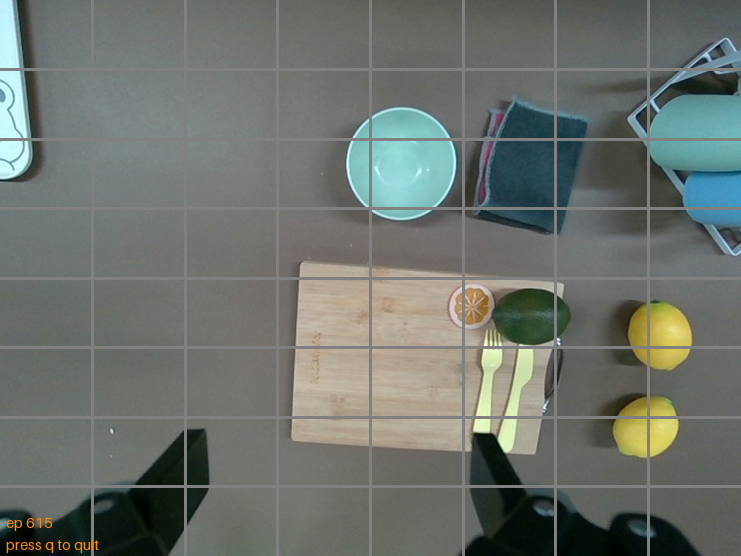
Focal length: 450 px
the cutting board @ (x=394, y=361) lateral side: right
